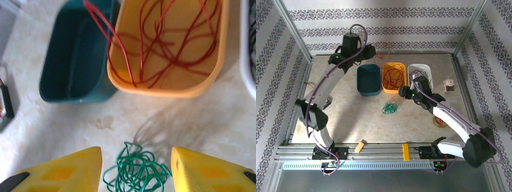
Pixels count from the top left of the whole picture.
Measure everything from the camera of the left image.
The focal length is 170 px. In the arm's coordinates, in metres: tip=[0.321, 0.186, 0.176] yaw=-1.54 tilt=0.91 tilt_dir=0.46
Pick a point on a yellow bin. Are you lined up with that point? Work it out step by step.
Yellow bin: pixel (169, 91)
Going straight down, the gripper lands at: (191, 152)
Offset right in the image ≈ -0.009 m
Offset up in the image ≈ 0.073 m
Image right, in the arm's axes = (cos(yaw), sin(yaw)) = (cos(-1.54), sin(-1.54)) = (0.031, -1.000)
Image up, in the arm's axes = (-sin(yaw), cos(yaw)) = (1.000, 0.031)
Move = offset right × image right + offset up × image up = -0.009 × (0.031, -1.000) + 0.073 × (1.000, 0.031) = (0.073, 0.011) m
Goal = tip + move = (0.321, 0.186) + (0.073, 0.011) = (0.394, 0.197) m
Distance to move = √(0.073² + 0.011²) = 0.074 m
Lined up (within 0.02 m)? 0.074 ≥ 0.02, so no
